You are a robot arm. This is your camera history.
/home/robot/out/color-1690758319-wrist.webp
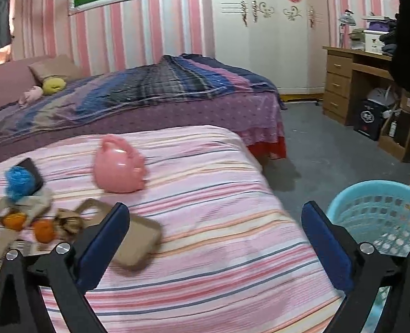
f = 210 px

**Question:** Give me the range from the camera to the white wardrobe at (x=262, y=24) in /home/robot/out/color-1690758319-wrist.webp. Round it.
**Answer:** 1.9 m

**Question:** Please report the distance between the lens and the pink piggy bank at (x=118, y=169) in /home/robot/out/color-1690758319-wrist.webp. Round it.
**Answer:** 0.3 m

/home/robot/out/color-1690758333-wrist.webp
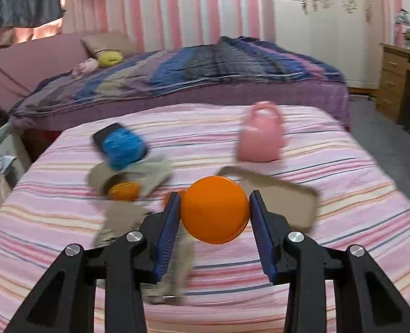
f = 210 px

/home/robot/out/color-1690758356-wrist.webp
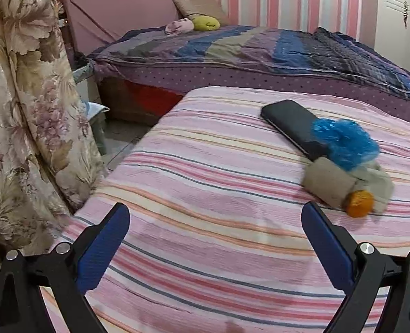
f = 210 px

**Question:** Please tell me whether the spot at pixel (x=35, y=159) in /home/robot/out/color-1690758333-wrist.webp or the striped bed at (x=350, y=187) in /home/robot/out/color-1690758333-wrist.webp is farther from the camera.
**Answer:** the spot at pixel (x=35, y=159) in /home/robot/out/color-1690758333-wrist.webp

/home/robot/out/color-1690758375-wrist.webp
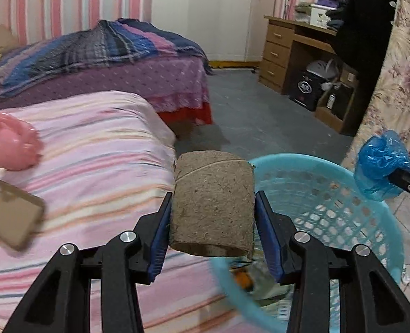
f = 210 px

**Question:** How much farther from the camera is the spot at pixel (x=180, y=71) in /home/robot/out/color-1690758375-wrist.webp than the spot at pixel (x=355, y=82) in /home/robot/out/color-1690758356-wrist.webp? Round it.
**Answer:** 0.2 m

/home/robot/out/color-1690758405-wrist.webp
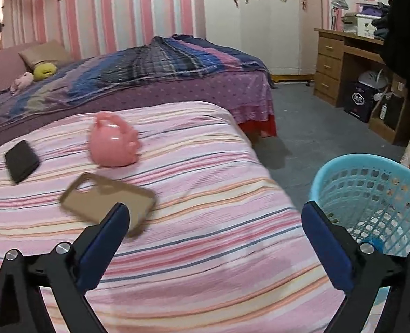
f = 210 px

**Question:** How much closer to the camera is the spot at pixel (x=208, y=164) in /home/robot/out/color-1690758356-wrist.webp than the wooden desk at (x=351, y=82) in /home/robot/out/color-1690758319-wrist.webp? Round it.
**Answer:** 1.2 m

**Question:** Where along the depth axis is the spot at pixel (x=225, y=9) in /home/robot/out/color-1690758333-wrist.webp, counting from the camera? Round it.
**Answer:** 2.1 m

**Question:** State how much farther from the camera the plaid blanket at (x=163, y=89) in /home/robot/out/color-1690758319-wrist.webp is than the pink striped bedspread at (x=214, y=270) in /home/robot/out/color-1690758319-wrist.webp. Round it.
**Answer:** 0.7 m

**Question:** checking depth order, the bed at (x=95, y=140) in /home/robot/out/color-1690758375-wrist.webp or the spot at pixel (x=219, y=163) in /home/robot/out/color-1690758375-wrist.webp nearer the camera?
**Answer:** the spot at pixel (x=219, y=163) in /home/robot/out/color-1690758375-wrist.webp

